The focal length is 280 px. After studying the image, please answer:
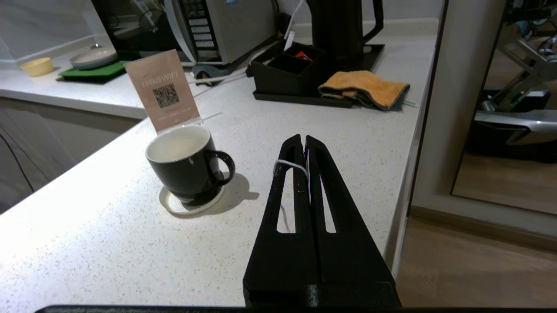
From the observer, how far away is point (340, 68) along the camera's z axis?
0.727 m

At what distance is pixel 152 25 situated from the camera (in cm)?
84.6

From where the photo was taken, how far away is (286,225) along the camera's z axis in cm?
36.4

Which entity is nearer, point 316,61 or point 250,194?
point 250,194

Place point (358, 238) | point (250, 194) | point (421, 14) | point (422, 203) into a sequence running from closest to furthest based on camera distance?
point (358, 238), point (250, 194), point (421, 14), point (422, 203)

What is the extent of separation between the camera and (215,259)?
13.80 inches

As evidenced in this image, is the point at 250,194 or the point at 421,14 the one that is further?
the point at 421,14

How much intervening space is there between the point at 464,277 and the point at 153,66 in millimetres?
1262

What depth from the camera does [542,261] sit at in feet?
3.610

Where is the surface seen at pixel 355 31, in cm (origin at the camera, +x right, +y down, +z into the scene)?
(18.9, -32.5, 70.5)

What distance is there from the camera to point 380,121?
1.742 feet

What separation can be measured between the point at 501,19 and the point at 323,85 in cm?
57.8

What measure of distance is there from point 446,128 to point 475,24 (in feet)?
1.159

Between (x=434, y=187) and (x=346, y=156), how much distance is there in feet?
3.026

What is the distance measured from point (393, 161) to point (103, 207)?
0.465 metres

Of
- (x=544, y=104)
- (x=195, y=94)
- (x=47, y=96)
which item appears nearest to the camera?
(x=195, y=94)

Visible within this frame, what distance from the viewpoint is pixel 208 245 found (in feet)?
1.206

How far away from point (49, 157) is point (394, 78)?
1.718 metres

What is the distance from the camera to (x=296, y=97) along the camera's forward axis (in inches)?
24.43

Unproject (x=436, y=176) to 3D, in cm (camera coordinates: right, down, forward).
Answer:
(64.4, 5.9, 116.4)

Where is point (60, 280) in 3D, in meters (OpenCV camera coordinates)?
(-0.278, 0.150, 0.358)

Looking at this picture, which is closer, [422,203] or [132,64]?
[132,64]

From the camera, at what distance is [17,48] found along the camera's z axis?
130.4 centimetres
